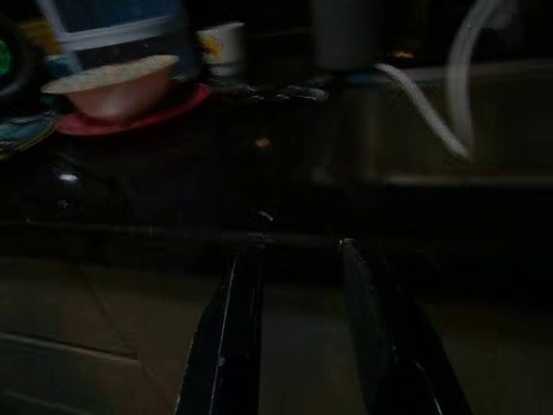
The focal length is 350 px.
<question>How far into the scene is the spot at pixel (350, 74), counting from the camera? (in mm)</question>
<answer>569 millimetres from the camera.</answer>
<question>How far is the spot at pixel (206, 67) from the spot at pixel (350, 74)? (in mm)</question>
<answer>It comes to 287 millimetres.</answer>
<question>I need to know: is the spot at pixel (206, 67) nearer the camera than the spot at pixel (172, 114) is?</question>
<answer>No</answer>
